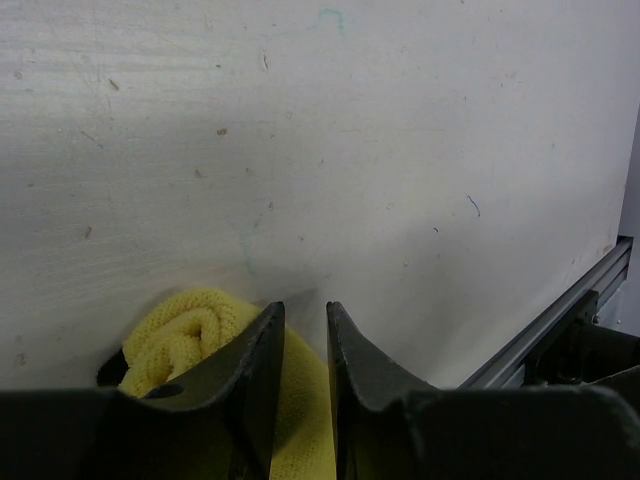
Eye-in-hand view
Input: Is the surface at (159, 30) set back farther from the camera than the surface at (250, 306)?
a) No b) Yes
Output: a
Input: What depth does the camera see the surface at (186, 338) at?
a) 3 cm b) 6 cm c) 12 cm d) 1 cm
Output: c
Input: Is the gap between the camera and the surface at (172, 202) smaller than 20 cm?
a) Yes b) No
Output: a
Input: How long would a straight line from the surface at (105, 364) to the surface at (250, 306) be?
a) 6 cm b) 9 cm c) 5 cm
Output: c
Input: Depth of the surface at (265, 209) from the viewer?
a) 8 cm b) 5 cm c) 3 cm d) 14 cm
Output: d
